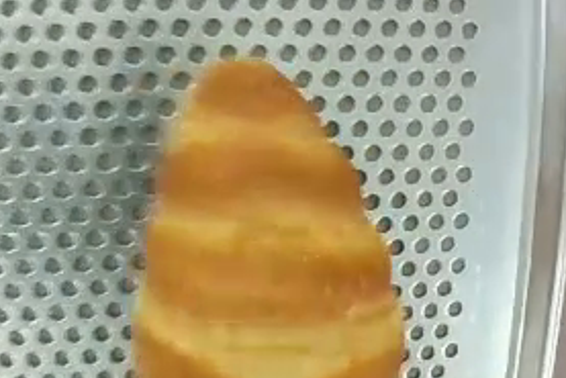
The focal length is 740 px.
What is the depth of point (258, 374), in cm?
16.0
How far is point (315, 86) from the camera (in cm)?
19.6
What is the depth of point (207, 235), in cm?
16.3
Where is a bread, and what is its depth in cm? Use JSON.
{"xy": [270, 329], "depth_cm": 16.0}
